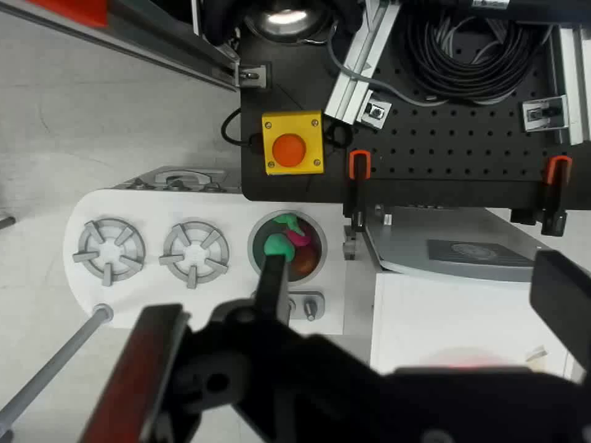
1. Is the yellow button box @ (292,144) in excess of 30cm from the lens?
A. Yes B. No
A. Yes
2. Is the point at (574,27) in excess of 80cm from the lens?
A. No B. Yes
A. No
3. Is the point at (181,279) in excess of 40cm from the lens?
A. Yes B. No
A. Yes
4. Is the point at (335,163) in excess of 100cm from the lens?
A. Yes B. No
B. No
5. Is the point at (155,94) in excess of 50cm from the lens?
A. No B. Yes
B. Yes
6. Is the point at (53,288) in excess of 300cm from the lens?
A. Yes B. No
B. No
